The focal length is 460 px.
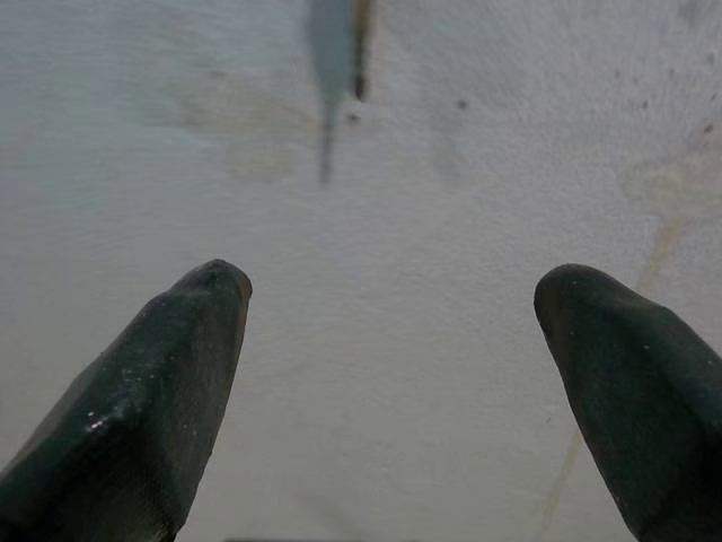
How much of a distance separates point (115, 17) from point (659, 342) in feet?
0.741

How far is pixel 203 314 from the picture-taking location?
0.077 metres

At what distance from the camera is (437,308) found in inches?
10.88

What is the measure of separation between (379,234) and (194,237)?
0.104 meters

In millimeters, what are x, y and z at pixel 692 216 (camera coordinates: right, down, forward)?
(169, -24, 230)

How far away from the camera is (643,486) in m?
0.068

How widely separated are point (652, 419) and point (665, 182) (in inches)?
7.80

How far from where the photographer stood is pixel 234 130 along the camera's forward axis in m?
0.219

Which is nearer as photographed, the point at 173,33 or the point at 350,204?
the point at 173,33

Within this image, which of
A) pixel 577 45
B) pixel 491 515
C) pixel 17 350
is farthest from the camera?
pixel 491 515

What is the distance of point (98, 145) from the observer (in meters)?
0.227

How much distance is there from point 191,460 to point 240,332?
31 millimetres

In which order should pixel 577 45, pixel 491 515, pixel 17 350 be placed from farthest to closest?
1. pixel 491 515
2. pixel 17 350
3. pixel 577 45

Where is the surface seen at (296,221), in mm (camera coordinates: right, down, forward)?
(-34, -22, 248)

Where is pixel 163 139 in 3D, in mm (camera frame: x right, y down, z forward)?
(-96, -61, 224)

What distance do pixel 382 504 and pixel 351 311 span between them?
0.748 feet

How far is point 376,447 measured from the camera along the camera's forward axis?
1.178 feet

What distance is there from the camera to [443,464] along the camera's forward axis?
366 mm

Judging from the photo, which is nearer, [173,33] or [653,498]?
[653,498]

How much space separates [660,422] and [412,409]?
0.912 ft

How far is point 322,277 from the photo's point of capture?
0.881ft

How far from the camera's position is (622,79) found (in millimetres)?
196
